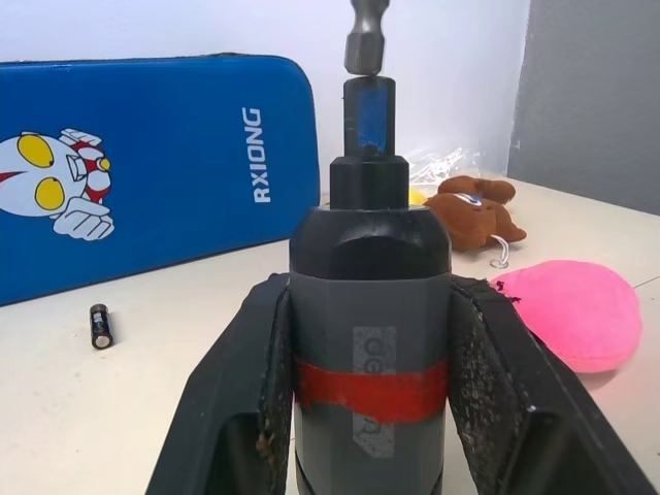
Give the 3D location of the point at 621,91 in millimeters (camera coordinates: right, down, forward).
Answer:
(455, -248, 638)

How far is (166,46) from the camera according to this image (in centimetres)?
47.6

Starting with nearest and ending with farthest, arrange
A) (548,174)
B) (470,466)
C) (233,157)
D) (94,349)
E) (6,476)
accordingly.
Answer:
(470,466) < (6,476) < (94,349) < (233,157) < (548,174)

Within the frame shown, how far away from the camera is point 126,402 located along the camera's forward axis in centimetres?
25.1

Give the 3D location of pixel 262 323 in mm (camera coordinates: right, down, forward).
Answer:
(-12, 13, 72)

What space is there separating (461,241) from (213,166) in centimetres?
25.8

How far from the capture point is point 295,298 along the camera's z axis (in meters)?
0.082

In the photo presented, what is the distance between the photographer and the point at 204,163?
404 mm

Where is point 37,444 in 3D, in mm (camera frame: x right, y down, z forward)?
(-163, 109, 223)

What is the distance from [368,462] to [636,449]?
206 mm

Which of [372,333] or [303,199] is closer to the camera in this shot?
[372,333]

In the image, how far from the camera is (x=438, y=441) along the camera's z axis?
8.5 centimetres

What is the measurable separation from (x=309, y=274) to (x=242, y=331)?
0.054 feet

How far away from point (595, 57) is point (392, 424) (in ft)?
2.580

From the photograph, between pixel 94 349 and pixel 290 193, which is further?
pixel 290 193

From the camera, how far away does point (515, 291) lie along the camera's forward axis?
0.895 feet

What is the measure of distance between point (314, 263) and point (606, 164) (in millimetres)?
784

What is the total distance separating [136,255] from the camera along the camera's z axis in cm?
40.1

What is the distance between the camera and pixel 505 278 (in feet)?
0.950

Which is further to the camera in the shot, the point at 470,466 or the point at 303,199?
the point at 303,199

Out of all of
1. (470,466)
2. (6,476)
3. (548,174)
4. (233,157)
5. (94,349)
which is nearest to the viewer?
(470,466)

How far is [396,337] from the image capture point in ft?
0.246

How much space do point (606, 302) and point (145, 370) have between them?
0.296 meters
